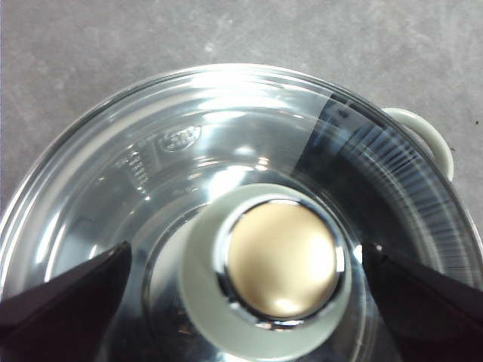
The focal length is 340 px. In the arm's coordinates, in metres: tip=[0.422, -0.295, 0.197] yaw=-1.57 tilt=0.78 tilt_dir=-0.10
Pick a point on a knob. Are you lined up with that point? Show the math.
Knob: pixel (281, 260)
Spot straight below the gripper: (247, 250)
Offset right in the picture ≈ 0.010 m
Offset up in the picture ≈ -0.006 m
Picture right, in the arm's axes = (cos(yaw), sin(yaw)) = (cos(-1.57), sin(-1.57)) = (0.001, -1.000)
Picture up, in the arm's axes = (-sin(yaw), cos(yaw)) = (1.000, 0.001)
Move = offset right · picture right + offset up · picture up = 0.010 · (0.001, -1.000) + (-0.006) · (1.000, 0.001) = (-0.006, -0.010) m
Goal = tip + move = (0.422, -0.295) + (-0.006, -0.010) = (0.416, -0.305) m
Distance to move = √((-0.006)² + (-0.010)²) = 0.012 m
Lined up (within 0.02 m)? 0.012 < 0.02, so yes
